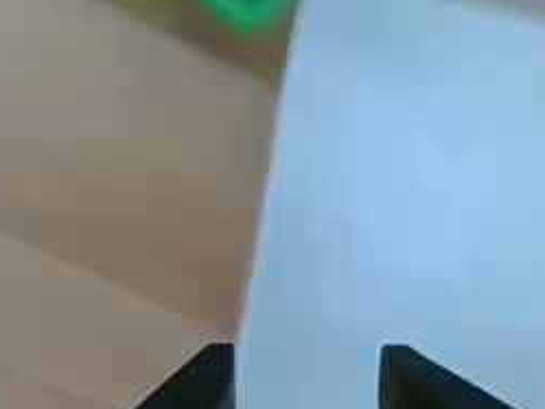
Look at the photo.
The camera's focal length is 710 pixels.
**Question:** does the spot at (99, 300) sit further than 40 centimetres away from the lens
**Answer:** No.

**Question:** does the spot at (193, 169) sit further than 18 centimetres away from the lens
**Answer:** Yes.

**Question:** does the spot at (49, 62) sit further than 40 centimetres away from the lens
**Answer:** No.

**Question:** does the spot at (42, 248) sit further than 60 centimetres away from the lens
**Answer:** No.

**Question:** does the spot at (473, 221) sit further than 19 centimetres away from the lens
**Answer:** Yes.

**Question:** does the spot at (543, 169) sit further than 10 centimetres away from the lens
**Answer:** Yes.

